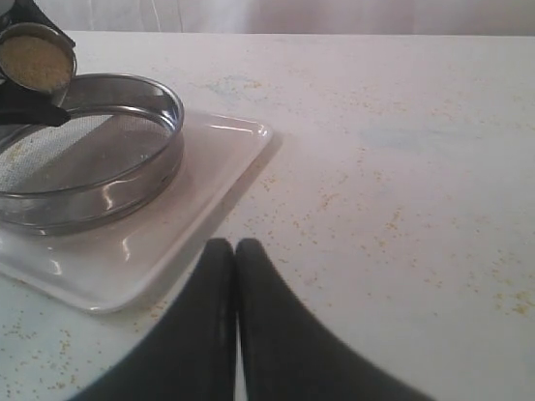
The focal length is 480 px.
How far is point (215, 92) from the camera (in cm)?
58.5
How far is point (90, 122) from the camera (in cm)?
54.1
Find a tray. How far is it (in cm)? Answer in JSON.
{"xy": [176, 222], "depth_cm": 38.9}
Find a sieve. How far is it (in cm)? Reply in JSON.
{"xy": [110, 180], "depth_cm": 36.3}
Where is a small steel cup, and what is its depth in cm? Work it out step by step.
Pixel: (36, 59)
Edges: (20, 85), (49, 27)
Size in pixels = √((49 − 20)² + (85 − 27)²) = 65 px
Real size ≈ 4.9 cm
Distance = focal length × real size / size in pixels = 480 × 4.9 / 65 = 36.2 cm
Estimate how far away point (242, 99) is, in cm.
56.2
